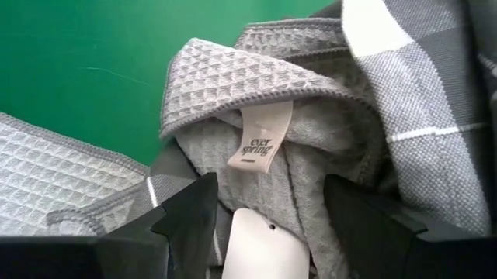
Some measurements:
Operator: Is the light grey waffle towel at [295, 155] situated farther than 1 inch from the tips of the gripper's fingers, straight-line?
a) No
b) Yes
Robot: a)
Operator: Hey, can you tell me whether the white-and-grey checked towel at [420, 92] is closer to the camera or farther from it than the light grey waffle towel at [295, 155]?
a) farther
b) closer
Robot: b)
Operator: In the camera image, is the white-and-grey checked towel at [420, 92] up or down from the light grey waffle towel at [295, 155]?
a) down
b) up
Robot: b)
